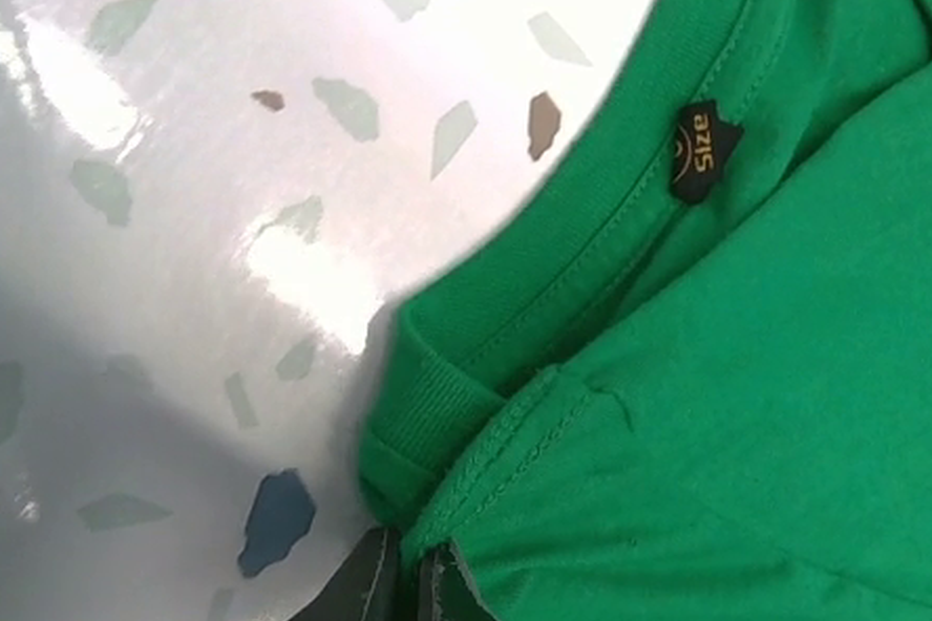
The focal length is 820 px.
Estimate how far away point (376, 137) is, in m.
0.146
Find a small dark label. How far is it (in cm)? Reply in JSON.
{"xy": [706, 141], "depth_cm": 16.3}
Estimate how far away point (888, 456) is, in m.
0.210
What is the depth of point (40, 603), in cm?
14.0
